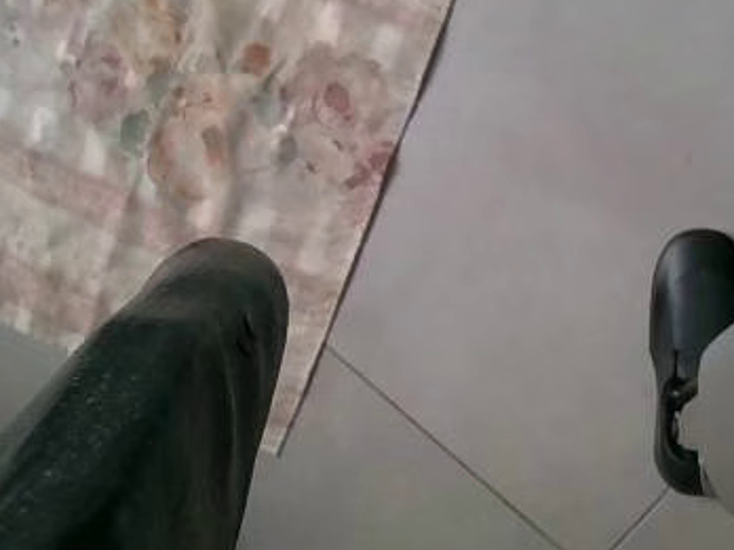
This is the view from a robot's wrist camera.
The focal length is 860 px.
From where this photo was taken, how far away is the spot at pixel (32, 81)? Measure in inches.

29.2 inches from the camera.

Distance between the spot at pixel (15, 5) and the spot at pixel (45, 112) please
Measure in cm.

It's about 9.0 centimeters.

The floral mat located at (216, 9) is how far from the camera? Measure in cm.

The depth is 68.5 centimeters.

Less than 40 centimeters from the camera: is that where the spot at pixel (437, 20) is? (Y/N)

N.

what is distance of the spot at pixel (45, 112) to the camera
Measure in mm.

Its depth is about 740 millimeters.

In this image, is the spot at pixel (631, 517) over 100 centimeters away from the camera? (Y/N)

N.

